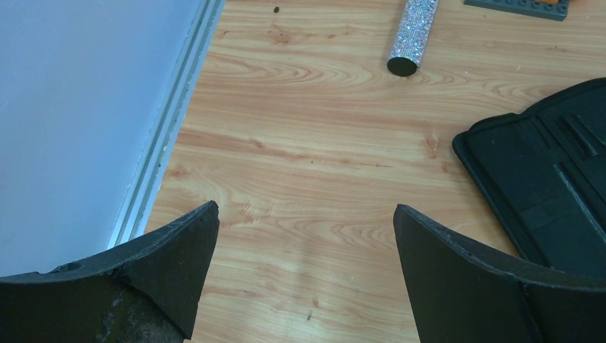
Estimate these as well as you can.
Question for the scene: gripper goes 10 in ahead in its facing direction — is the black case @ (531, 153) still beyond it?
(A) Yes (B) No
Answer: B
How far past the fingertips, in the pointing direction, is the glittery grey cylinder @ (406, 49)?
(A) 10.7 in (B) 30.0 in (C) 15.1 in (D) 21.3 in
Answer: A
I need to center on the glittery grey cylinder @ (406, 49). Shift left or right?
(A) left (B) right
Answer: B
Is the black case @ (531, 153) leftwards compared to the claw?
(A) Yes (B) No
Answer: B
